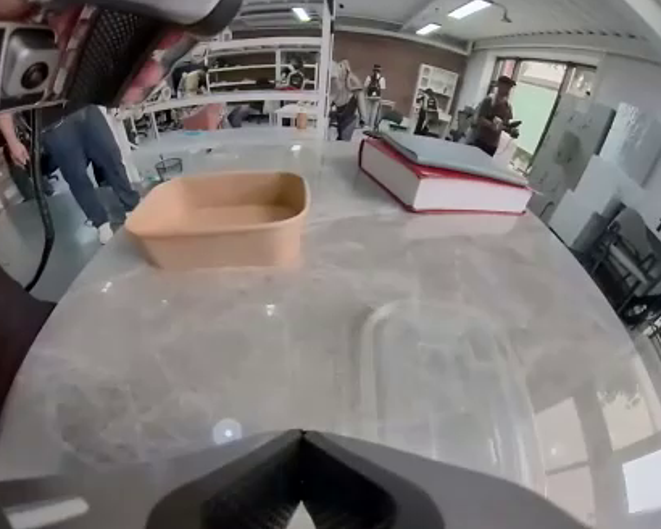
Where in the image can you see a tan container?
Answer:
[223, 218]
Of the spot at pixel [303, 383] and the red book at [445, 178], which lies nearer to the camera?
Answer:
The spot at pixel [303, 383]
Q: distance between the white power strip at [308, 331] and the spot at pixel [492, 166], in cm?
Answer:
Can't see any white power strip
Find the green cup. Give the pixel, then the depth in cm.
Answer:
Not visible
